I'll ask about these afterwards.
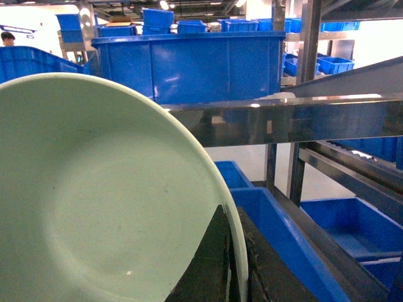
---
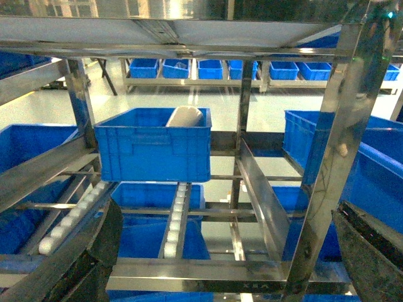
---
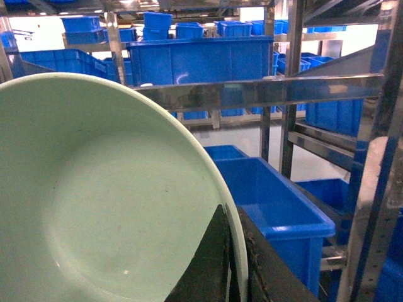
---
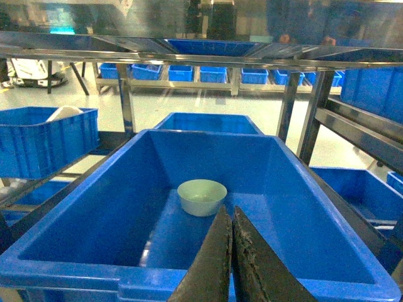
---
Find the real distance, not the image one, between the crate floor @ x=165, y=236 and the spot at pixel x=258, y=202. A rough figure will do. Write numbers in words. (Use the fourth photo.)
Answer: Twenty-seven centimetres.
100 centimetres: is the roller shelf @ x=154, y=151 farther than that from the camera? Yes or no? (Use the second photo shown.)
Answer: No.
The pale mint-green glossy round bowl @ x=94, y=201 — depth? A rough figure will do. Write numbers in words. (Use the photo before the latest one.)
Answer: Twelve centimetres.
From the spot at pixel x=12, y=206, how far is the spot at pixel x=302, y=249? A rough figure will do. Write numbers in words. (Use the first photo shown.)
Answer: Forty centimetres.
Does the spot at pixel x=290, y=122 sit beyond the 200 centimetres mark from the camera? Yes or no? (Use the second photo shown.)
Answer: No.
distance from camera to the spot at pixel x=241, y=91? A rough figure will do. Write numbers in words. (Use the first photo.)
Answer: Sixty-six centimetres.
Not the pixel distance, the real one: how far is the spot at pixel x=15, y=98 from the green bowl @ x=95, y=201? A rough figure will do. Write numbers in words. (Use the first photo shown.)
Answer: Six centimetres.
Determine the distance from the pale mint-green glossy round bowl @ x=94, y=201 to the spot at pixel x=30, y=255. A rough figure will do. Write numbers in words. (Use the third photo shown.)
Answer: Four centimetres.
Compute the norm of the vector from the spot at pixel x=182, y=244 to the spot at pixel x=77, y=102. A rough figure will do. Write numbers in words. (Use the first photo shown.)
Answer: Seven centimetres.
